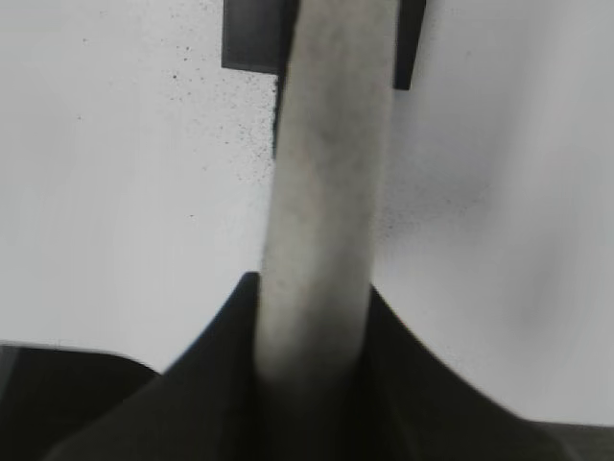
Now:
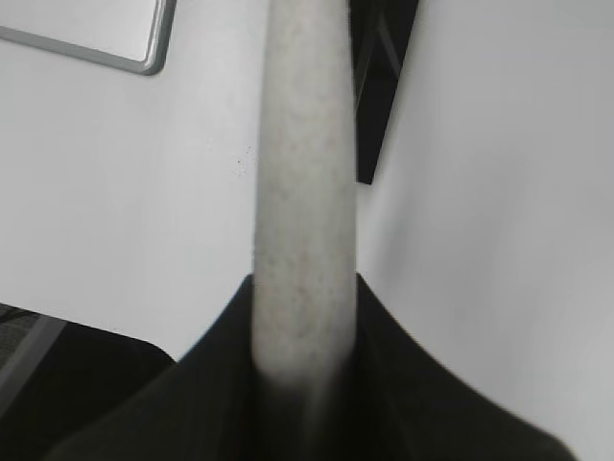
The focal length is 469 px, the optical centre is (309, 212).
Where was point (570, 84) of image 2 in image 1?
out of view
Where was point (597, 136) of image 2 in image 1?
out of view
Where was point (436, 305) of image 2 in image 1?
[516, 259]
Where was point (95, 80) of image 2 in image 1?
out of view
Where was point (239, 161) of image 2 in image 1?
[172, 75]
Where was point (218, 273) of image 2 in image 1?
[178, 253]
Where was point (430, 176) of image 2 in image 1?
[510, 57]
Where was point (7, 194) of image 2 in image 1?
out of view
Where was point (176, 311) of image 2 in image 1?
[129, 311]
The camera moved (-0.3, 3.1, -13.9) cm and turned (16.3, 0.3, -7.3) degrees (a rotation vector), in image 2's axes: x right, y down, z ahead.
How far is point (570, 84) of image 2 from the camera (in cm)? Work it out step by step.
In image 1: out of view, so can't triangulate
Estimated depth ≈ 32.6 cm
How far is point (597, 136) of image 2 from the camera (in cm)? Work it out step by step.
In image 1: out of view, so can't triangulate
Estimated depth ≈ 33.2 cm
